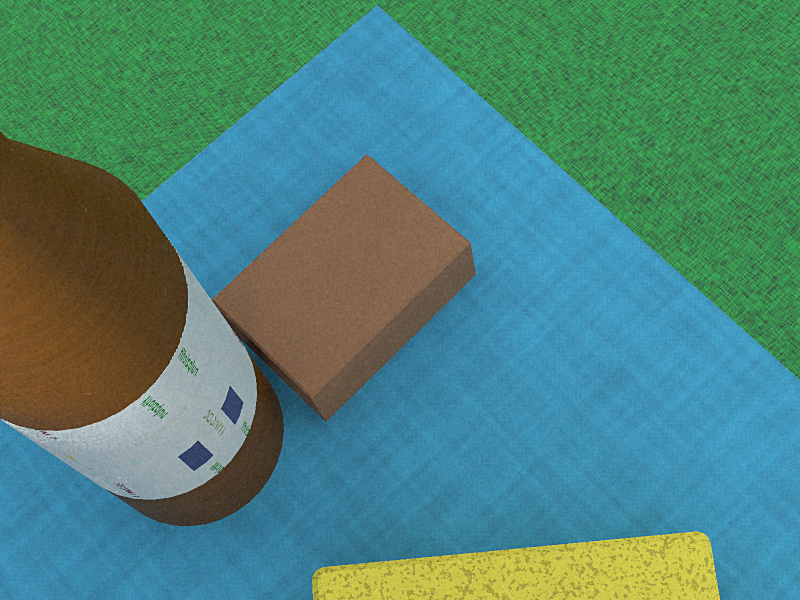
Q1. Range to the box at 346,286?
A) 28.3 cm
B) 79.0 cm
C) 56.1 cm
D) 39.8 cm
A1. D)

Q2. Range to the surface at 516,263?
A) 84.5 cm
B) 42.4 cm
C) 168.4 cm
D) 21.3 cm
A2. B)

Q3. Range to the surface at 173,345?
A) 74.3 cm
B) 47.2 cm
C) 116.8 cm
D) 30.0 cm
A3. D)

Q4. Range to the surface at 204,312?
A) 20.3 cm
B) 51.0 cm
C) 32.2 cm
A4. C)

Q5. Range to the surface at 4,415?
A) 29.1 cm
B) 16.8 cm
A5. A)

